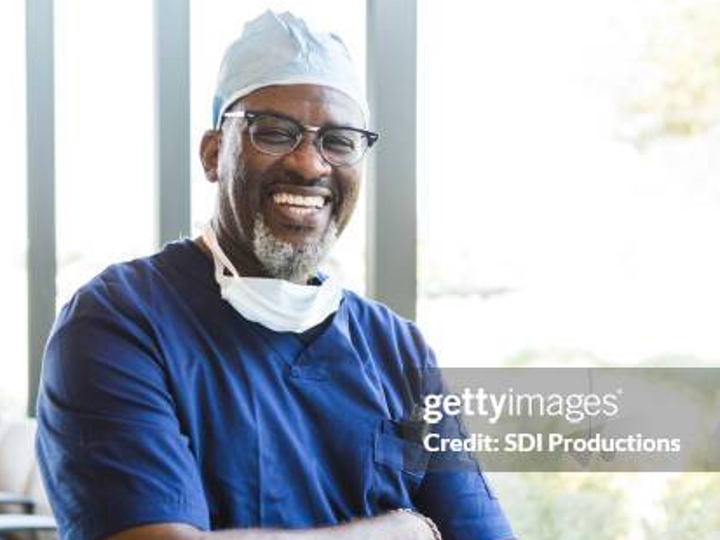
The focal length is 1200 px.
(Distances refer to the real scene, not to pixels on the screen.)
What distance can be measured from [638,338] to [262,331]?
5.28 feet

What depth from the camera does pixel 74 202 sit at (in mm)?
5794

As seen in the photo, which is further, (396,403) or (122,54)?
(122,54)

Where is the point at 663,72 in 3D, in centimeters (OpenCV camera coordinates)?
(72, -47, 288)

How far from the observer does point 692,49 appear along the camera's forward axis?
279 centimetres

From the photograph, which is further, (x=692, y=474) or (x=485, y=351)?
(x=485, y=351)

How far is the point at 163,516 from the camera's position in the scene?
4.18ft

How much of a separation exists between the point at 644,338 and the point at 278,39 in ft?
5.26

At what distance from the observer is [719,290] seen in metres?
2.66

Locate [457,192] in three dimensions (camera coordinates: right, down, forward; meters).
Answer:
(0.26, -0.21, 3.25)

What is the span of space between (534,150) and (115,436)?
2.10m

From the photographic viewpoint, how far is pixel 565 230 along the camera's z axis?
10.3 feet

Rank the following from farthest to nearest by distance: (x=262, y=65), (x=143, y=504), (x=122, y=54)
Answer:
(x=122, y=54) > (x=262, y=65) > (x=143, y=504)

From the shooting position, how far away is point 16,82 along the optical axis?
20.6ft

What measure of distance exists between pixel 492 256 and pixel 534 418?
112 centimetres

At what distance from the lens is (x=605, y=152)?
306cm

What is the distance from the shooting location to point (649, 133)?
2916mm

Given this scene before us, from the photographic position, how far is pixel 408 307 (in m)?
2.95

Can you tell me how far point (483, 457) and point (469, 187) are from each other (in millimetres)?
1353

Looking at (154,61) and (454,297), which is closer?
(454,297)

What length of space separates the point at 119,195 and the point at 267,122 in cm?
417

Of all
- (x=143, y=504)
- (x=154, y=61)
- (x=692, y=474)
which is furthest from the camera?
(x=154, y=61)

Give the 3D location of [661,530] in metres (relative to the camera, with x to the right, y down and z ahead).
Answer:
(0.65, 0.56, 2.58)
